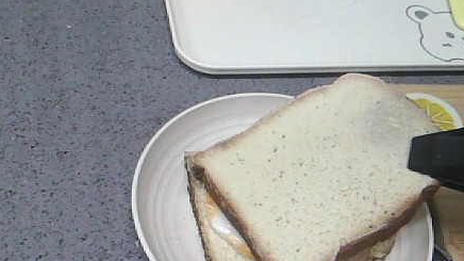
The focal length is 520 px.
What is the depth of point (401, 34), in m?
0.534
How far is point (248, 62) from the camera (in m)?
0.468
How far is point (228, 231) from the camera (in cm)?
32.1
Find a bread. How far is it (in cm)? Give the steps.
Location: (315, 185)
Opposite edges: (284, 107), (378, 241)
Span in the image = √((378 − 284)² + (241 − 107)²) = 164 px
True span ≈ 10.7 cm
Distance = focal length × true span ÷ span in the image = 520 × 10.7 ÷ 164 = 33.9 cm
